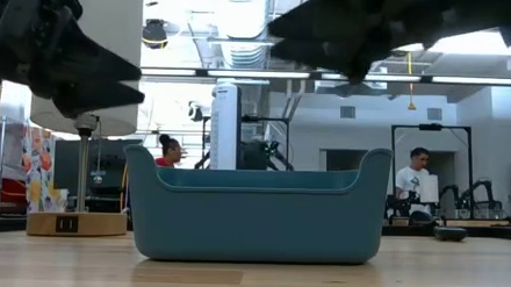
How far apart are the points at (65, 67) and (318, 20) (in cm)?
21.8
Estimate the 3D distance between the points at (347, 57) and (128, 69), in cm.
20.9
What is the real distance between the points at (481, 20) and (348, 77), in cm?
12.1
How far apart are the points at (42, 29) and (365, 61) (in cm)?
29.4
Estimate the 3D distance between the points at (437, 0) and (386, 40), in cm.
4.6
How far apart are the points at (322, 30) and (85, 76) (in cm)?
20.8
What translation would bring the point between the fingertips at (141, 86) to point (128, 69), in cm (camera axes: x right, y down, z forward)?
-0.1, -0.8, -3.5
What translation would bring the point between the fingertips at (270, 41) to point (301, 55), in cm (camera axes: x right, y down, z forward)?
3.0, 0.6, 2.0
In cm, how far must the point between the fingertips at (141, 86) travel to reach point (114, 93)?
4.2
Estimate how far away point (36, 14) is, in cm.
28.8
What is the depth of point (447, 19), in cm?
29.9
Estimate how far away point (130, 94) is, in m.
0.41
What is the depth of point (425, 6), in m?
0.30
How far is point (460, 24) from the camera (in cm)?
31.2
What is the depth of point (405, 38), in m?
0.32
